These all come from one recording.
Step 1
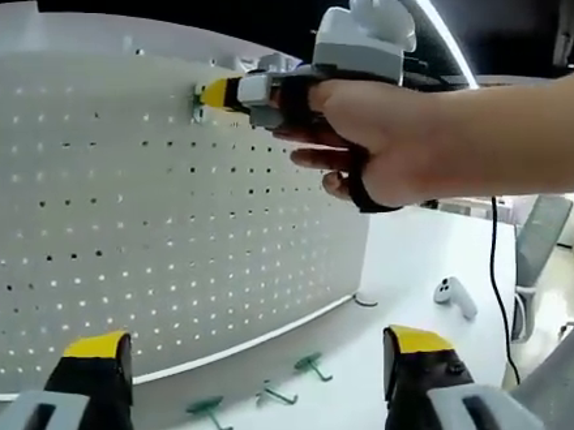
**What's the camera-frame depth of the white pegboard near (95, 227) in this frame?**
About 21.2 centimetres.

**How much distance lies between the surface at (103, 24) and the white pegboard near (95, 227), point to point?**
About 281.4 centimetres.

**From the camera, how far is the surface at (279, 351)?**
About 37.5 centimetres.

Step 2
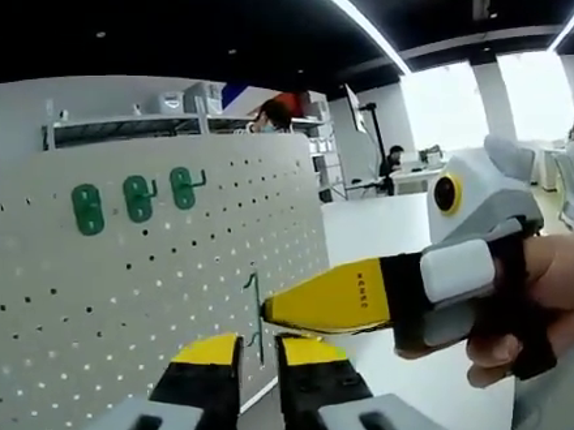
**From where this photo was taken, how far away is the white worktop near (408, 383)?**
About 31.2 centimetres.

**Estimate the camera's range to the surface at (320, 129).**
About 457.2 centimetres.

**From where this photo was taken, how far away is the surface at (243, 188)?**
About 34.3 centimetres.

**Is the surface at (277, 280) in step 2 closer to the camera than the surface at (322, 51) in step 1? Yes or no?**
No.

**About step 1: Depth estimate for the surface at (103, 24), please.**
About 171.1 centimetres.

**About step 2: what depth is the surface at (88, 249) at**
About 18.8 centimetres.

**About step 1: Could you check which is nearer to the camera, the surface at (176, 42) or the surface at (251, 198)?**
The surface at (251, 198).

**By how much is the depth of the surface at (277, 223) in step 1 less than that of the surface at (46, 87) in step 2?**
126.8 centimetres.

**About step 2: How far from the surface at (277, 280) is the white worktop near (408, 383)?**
About 25.3 centimetres.

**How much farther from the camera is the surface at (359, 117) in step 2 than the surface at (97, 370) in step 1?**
203.4 centimetres.

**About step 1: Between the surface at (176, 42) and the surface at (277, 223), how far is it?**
About 280.4 centimetres.

